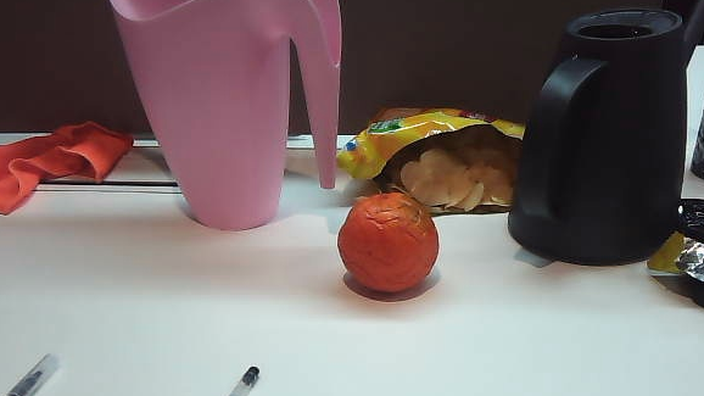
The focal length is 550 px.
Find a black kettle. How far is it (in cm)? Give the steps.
Pixel: (604, 135)
Edges: (587, 264), (618, 10)
Span in the image = sqrt((618 - 587)^2 + (264 - 10)^2) = 256 px
Actual span: about 19.6 cm
Depth = focal length * actual span / span in the image = 550 * 19.6 / 256 = 42.1 cm
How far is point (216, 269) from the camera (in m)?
0.456
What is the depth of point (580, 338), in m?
0.362
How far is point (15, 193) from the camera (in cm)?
60.1
